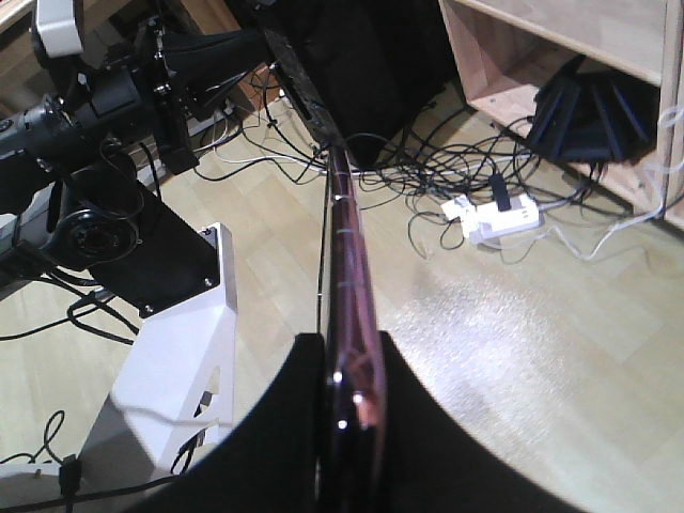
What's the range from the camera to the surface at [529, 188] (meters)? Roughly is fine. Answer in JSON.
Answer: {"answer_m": 1.35}
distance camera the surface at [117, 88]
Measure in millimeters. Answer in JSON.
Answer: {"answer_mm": 364}
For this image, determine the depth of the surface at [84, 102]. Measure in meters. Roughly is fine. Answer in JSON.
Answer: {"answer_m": 0.37}
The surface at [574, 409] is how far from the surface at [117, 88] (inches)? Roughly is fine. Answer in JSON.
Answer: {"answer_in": 40}
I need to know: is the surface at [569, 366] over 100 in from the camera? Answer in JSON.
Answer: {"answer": false}
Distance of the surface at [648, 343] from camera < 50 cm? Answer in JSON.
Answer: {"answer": false}
